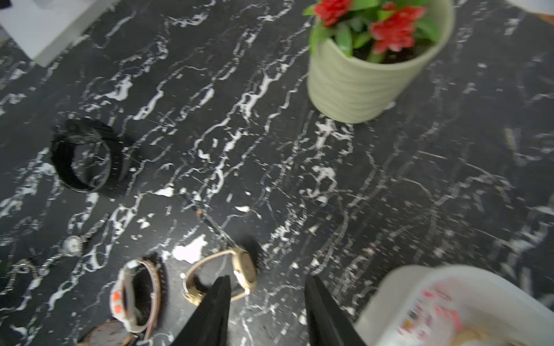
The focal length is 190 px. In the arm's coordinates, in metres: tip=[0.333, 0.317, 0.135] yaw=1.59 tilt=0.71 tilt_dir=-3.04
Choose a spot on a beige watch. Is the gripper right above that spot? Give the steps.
Beige watch: pixel (243, 264)
Spot straight below the gripper: (282, 253)
Gap right in the picture ≈ -0.038 m
Gap up in the picture ≈ -0.008 m
Picture right, in the arm's axes = (cos(yaw), sin(yaw)) = (cos(1.59), sin(1.59)) = (-0.019, 1.000)
Picture up, in the arm's axes = (-sin(yaw), cos(yaw)) = (-1.000, -0.019)
Move = gap right × picture right + gap up × picture up = -0.038 × (-0.019, 1.000) + (-0.008) × (-1.000, -0.019) = (0.009, -0.038) m
New position = tip + move = (0.333, 0.317) + (0.009, -0.038) = (0.342, 0.279) m
Length of the move = √(0.009² + (-0.038)²) = 0.039 m
Lined up (within 0.02 m)? 0.039 ≥ 0.02, so no
